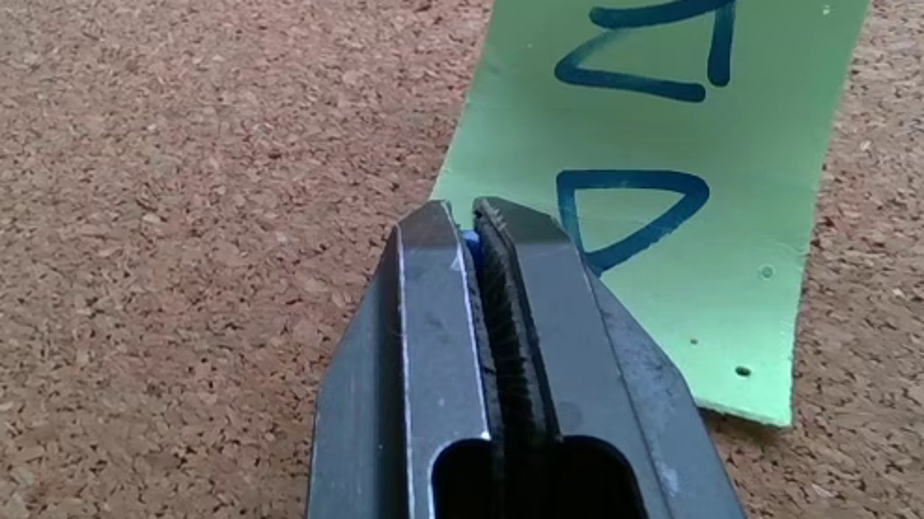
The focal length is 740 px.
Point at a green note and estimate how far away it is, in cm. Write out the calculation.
Location: (680, 6)
Edge pixels: (473, 82), (821, 156)
Span in pixels = sqrt((821 - 473)^2 + (156 - 82)^2) = 356 px
True span: about 5.4 cm
Distance from the camera = focal length * true span / span in pixels = 740 * 5.4 / 356 = 11.2 cm
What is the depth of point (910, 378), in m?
0.092
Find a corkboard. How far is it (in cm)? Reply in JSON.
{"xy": [140, 21], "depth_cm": 14.5}
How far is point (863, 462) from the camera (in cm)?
8.7
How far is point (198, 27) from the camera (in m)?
0.143
